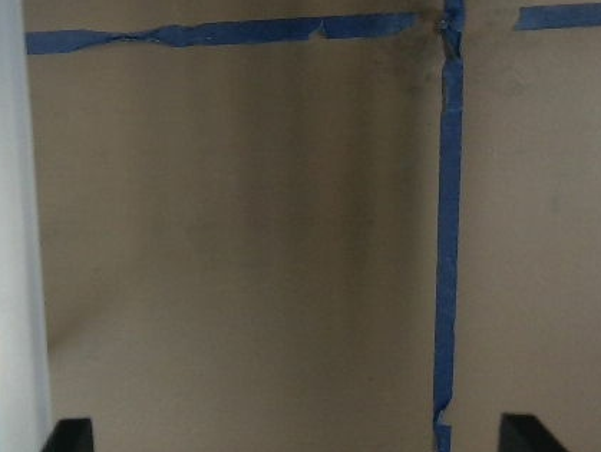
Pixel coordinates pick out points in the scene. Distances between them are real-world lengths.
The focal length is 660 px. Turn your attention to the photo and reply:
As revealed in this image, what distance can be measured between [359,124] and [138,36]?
0.110m

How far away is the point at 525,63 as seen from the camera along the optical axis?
12.15 inches

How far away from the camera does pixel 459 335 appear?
1.143 feet

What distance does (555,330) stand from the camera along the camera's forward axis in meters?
0.351

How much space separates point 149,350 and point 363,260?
4.69 inches

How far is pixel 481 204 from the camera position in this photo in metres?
0.328

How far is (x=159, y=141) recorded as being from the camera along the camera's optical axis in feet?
1.015

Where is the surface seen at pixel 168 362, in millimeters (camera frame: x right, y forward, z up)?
(-69, 345, -71)

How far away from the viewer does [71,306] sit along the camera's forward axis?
13.09 inches

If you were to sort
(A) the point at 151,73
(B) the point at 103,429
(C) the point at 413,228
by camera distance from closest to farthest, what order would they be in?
1. (A) the point at 151,73
2. (C) the point at 413,228
3. (B) the point at 103,429

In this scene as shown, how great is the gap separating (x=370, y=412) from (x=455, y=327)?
0.209 ft

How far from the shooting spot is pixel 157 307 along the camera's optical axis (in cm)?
33.5

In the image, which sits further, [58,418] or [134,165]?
[58,418]

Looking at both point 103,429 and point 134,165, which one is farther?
point 103,429

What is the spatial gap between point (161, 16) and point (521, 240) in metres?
0.203

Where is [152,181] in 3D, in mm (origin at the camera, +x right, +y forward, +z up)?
(-71, 315, 21)

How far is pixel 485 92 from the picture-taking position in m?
0.312

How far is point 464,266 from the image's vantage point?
0.337 metres

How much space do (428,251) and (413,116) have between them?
6.8 centimetres

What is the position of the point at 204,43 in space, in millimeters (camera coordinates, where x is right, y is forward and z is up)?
(-44, 297, 83)

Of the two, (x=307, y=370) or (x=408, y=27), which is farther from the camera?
(x=307, y=370)

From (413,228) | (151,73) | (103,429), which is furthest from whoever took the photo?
(103,429)

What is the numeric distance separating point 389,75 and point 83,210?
160mm
